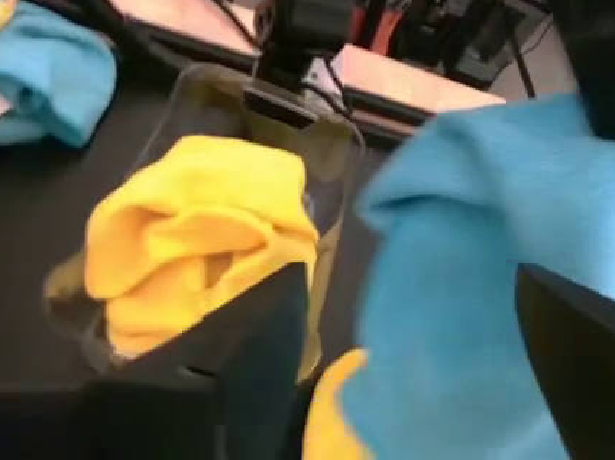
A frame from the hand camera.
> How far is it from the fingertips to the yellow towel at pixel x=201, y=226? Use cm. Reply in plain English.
The gap between the jaw tips and the yellow towel at pixel x=201, y=226 is about 25.4 centimetres.
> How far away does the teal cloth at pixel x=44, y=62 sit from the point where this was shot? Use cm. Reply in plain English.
The estimated depth of the teal cloth at pixel x=44, y=62 from the camera is 38.6 centimetres.
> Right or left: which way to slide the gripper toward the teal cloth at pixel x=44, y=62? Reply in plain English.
In the photo, the teal cloth at pixel x=44, y=62 is found to the left of the gripper.
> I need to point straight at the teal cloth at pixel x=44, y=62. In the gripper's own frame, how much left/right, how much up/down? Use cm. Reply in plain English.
The sideways and vertical offset from the gripper's axis to the teal cloth at pixel x=44, y=62 is 28.4 centimetres left and 2.9 centimetres up.
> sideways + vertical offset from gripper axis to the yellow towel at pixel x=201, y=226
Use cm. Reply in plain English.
In the end effector's frame, pointing the fingers straight at the yellow towel at pixel x=201, y=226 calls for a shift of 13.0 centimetres left and 7.5 centimetres down.
